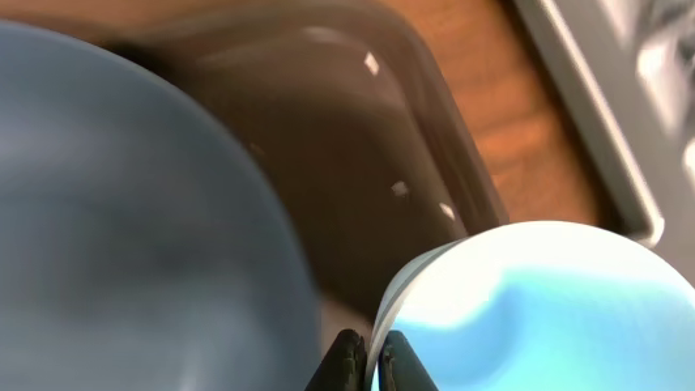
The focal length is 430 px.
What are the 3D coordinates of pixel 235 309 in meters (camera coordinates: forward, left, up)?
(0.168, 0.044, -0.045)

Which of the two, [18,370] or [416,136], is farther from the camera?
[416,136]

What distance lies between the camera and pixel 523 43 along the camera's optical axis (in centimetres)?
21.9

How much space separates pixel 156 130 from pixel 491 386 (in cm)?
14.9

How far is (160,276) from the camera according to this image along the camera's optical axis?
16.7 cm

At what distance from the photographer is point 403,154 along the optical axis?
194mm

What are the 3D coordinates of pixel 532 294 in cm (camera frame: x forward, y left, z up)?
(12.5, -5.6, -3.0)

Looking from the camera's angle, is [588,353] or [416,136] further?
[416,136]

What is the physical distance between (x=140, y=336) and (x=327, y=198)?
0.09 meters

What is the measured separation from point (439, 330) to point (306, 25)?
143 millimetres

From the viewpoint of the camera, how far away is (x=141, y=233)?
0.17 m

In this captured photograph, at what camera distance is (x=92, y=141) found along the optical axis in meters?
0.16

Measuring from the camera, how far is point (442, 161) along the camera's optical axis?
195 millimetres

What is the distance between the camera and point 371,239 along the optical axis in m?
0.18

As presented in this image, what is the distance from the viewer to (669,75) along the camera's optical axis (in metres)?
0.15

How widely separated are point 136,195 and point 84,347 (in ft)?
0.19

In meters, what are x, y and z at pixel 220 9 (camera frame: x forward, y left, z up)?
(0.185, 0.054, 0.079)

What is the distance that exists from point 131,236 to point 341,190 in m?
0.09

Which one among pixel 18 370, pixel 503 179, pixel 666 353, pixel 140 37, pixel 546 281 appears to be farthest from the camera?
pixel 503 179

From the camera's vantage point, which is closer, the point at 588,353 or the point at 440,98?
the point at 588,353

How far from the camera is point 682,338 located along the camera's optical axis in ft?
0.29

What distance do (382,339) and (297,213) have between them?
0.10 metres

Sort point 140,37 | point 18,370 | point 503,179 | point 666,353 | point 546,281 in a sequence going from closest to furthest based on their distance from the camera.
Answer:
point 666,353 → point 546,281 → point 18,370 → point 140,37 → point 503,179
